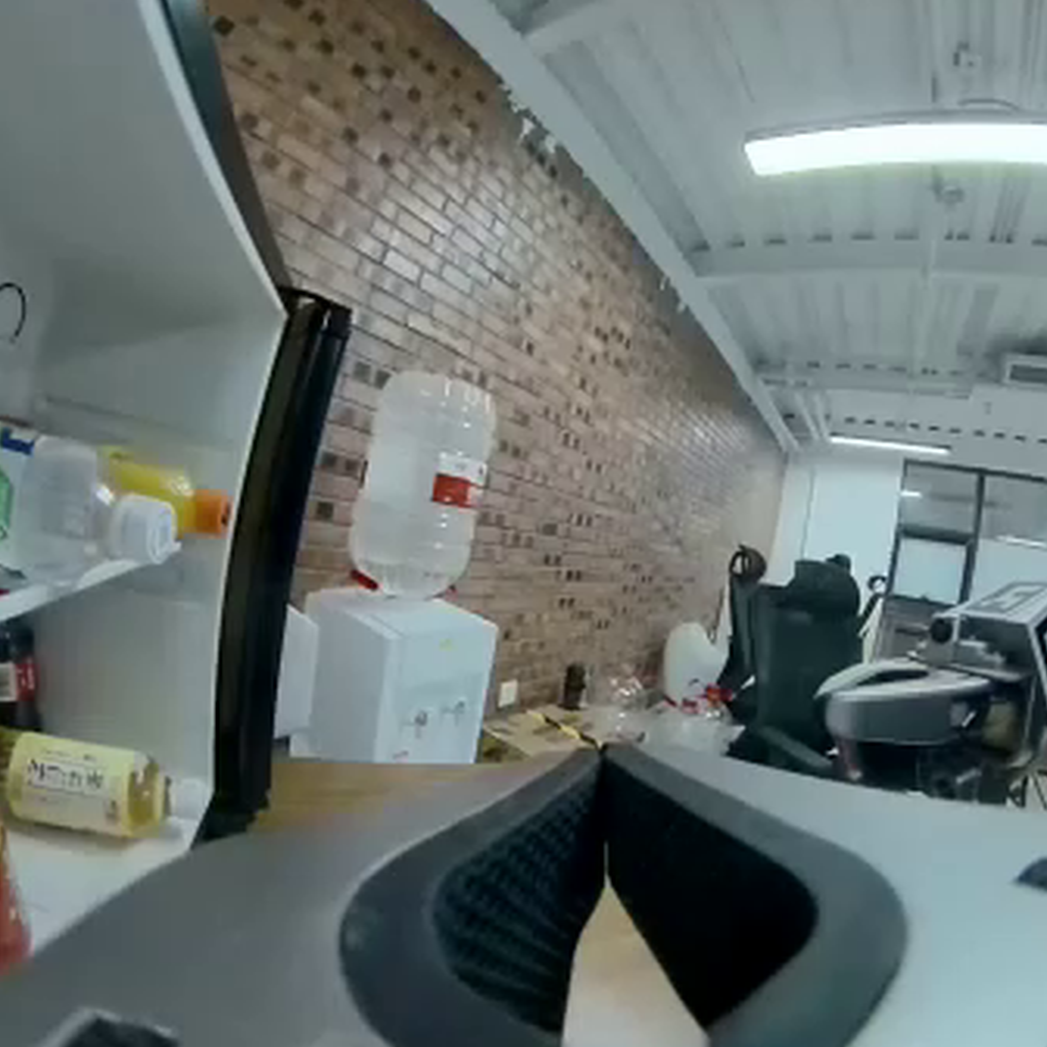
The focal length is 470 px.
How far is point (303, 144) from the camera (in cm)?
85.8
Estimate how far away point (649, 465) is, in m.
2.538
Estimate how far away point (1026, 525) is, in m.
4.145
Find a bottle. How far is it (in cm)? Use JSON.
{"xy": [434, 422], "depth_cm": 89.6}
